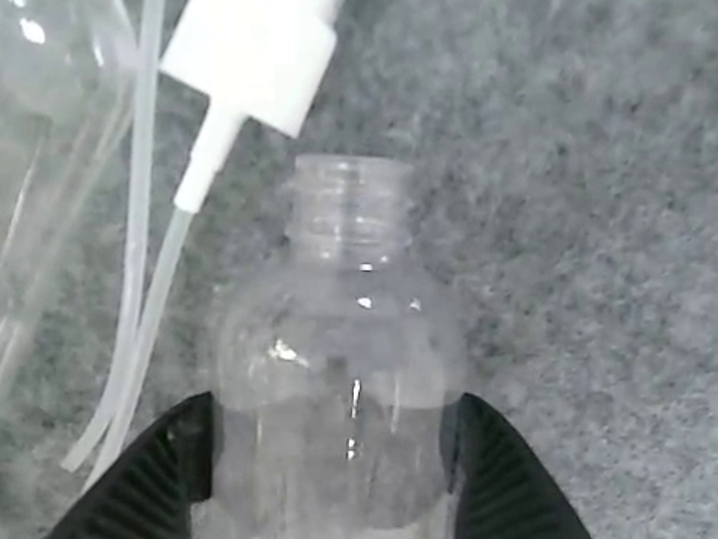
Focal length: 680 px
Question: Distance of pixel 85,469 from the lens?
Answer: Roughly 13.4 centimeters.

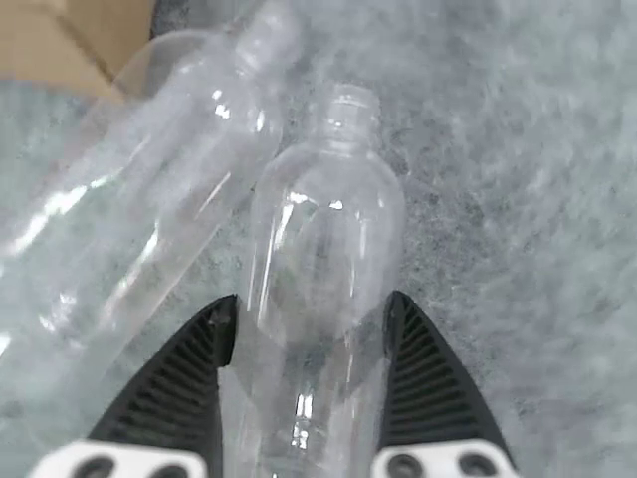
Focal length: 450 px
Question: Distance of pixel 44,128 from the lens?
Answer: Roughly 13.2 centimeters.

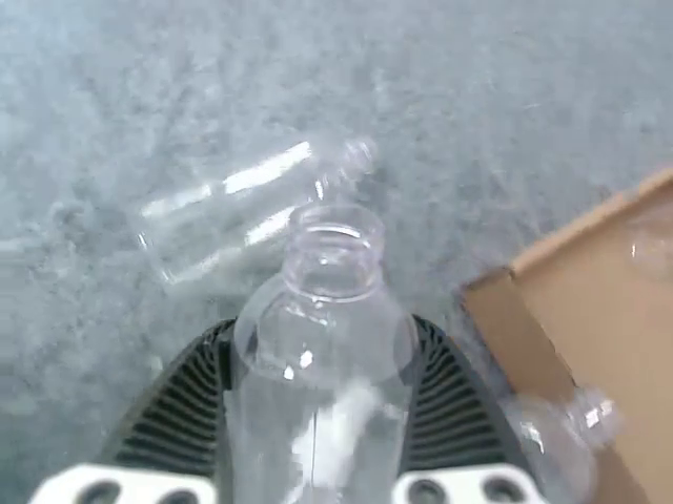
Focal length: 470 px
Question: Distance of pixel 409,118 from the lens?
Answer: Roughly 25.6 centimeters.

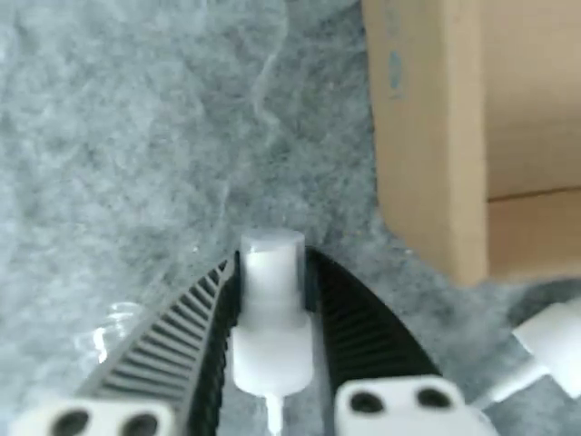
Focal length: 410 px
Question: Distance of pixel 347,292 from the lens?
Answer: Roughly 11.1 centimeters.

